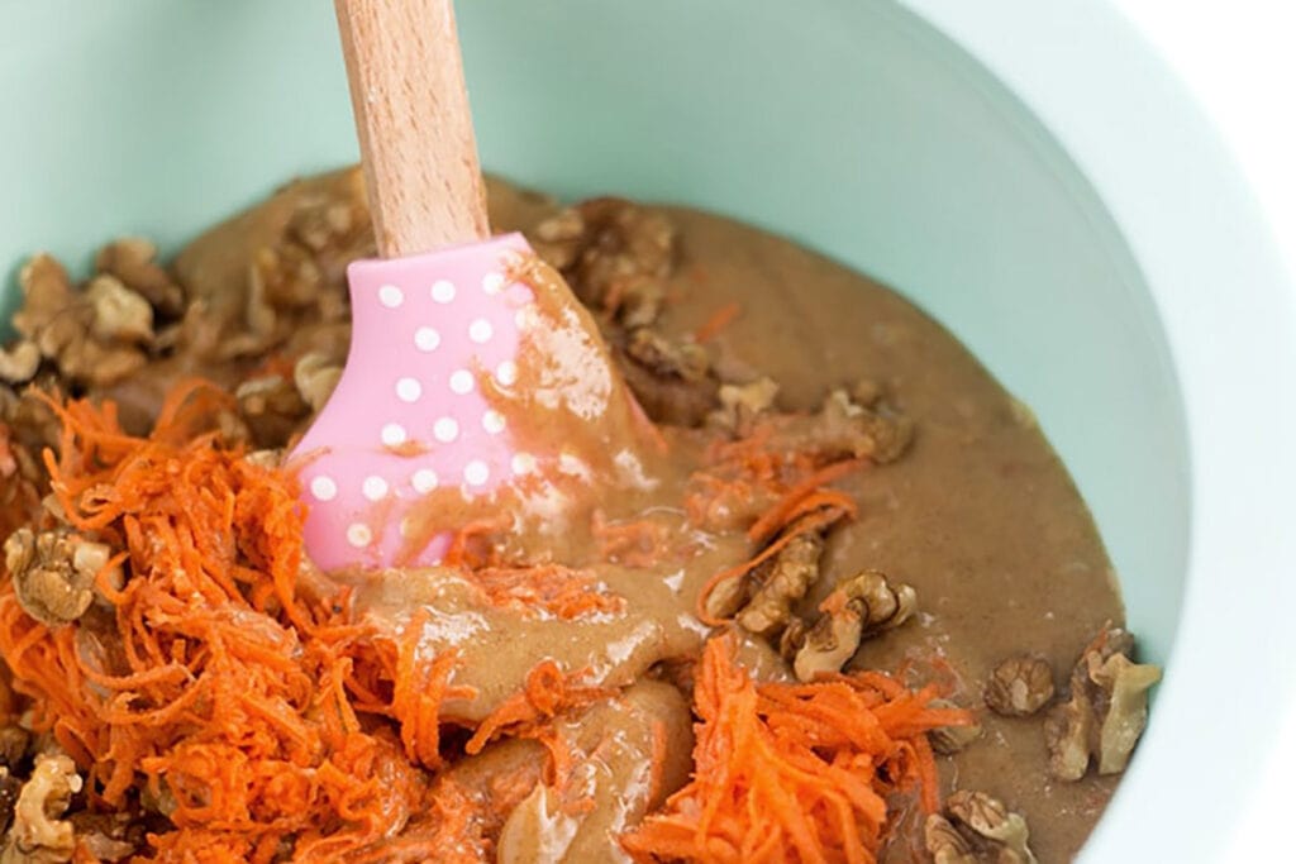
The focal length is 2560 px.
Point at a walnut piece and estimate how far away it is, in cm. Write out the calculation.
Location: (1100, 709)
Opposite edges: (1071, 778), (1130, 636)
Size in the image = √((1130 - 1071)² + (778 - 636)²) = 154 px
True size ≈ 2.5 cm
Depth = focal length · true size / size in the image = 2560 · 2.5 / 154 = 41.6 cm
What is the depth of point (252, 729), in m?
0.422
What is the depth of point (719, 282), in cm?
50.5
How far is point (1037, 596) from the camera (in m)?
0.448
